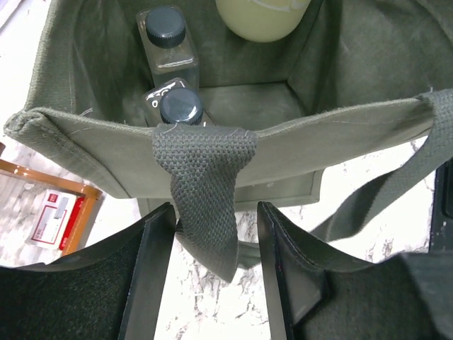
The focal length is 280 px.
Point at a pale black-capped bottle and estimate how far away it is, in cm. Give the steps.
Pixel: (172, 56)
Opposite edges: (146, 57), (193, 44)
Size in pixels = √((193 - 146)² + (57 - 44)²) = 49 px
Actual size ≈ 4.7 cm
Depth = focal length × actual size / size in pixels = 280 × 4.7 / 49 = 26.9 cm
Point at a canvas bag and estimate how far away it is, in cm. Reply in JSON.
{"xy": [299, 104], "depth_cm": 42.4}
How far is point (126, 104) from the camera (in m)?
0.294
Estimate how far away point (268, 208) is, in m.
0.130
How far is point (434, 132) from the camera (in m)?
0.113
